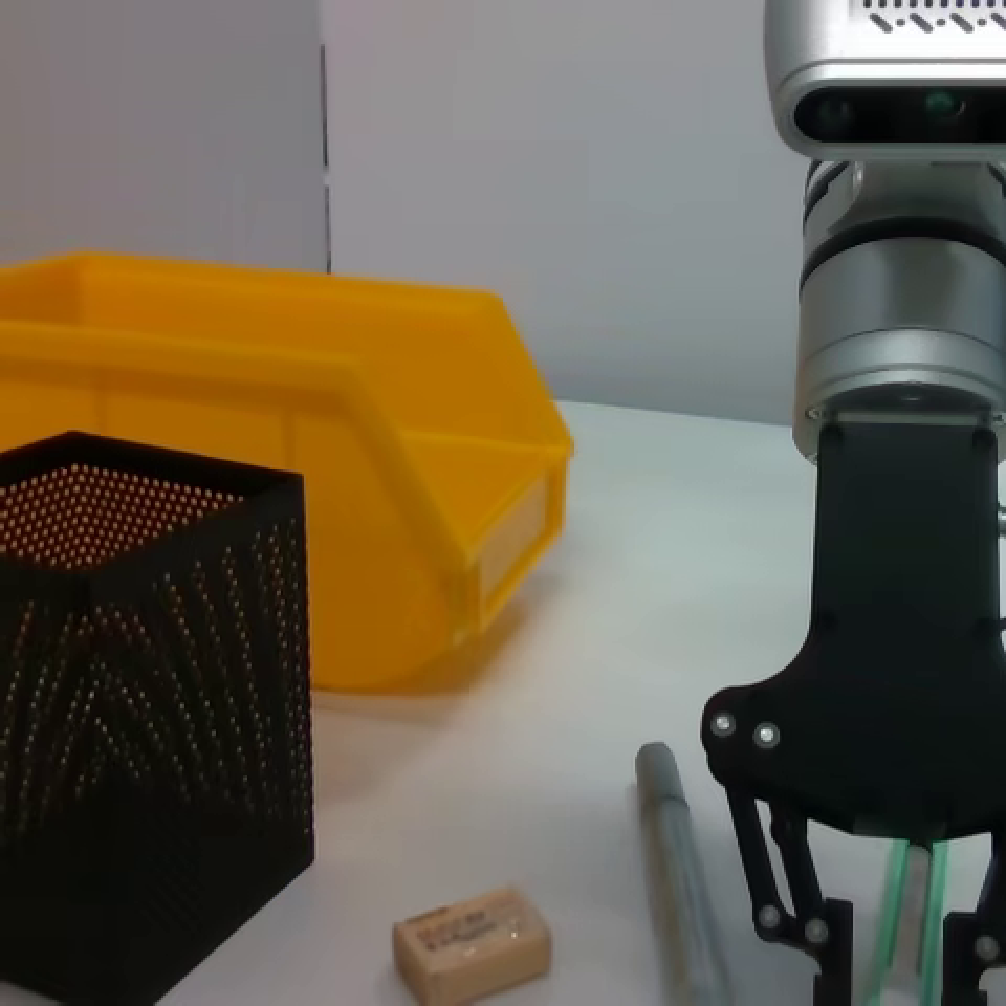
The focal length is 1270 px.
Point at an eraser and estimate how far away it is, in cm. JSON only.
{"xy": [472, 942], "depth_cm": 30.2}
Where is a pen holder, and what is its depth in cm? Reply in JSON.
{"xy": [137, 711], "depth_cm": 27.2}
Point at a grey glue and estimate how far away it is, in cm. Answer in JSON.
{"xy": [682, 868], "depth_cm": 33.5}
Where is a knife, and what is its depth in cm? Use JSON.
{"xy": [916, 929], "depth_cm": 32.8}
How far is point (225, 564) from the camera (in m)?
0.288
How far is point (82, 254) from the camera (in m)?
0.533
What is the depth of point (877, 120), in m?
0.235
